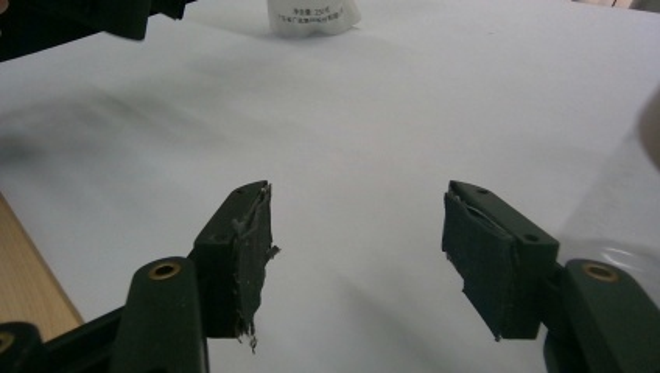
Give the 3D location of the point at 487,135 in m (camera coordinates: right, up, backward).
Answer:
(0.100, 0.032, -0.213)

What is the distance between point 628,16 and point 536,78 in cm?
17.4

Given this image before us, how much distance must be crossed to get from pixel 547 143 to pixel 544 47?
142 mm

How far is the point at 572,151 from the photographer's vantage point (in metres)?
0.199

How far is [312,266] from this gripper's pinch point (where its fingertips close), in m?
0.054

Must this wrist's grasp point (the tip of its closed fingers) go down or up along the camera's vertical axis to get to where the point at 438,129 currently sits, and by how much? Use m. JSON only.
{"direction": "up", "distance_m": 0.043}

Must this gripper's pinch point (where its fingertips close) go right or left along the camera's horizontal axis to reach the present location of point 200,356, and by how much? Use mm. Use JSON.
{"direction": "left", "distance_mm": 27}

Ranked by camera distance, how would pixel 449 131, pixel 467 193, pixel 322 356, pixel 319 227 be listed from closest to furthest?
pixel 467 193 < pixel 322 356 < pixel 319 227 < pixel 449 131

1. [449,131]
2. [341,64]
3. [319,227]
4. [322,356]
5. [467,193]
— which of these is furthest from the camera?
[341,64]

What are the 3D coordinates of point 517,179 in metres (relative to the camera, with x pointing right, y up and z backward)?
(0.103, 0.004, -0.185)

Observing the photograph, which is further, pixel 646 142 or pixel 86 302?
pixel 646 142

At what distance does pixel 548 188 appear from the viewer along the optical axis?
179 mm

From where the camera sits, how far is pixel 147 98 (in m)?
0.265

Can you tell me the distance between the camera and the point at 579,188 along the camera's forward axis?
17.8 centimetres

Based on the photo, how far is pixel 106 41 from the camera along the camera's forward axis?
34.6cm

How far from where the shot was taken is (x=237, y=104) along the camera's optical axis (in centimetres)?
25.2

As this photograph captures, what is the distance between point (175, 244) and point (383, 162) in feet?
0.398

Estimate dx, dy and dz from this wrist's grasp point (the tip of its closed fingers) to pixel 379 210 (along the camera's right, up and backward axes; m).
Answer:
(0.017, -0.006, -0.063)

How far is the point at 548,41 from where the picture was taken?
30.2 cm

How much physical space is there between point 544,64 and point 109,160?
0.330 meters

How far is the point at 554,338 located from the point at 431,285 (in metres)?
0.081

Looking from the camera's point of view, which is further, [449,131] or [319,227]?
[449,131]

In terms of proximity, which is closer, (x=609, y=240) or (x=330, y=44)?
(x=609, y=240)

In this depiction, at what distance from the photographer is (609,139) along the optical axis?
205 millimetres

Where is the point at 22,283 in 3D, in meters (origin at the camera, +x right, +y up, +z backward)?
(-0.141, -0.045, -0.154)

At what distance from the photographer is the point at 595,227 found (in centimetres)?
16.0

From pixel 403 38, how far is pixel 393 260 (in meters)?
0.245
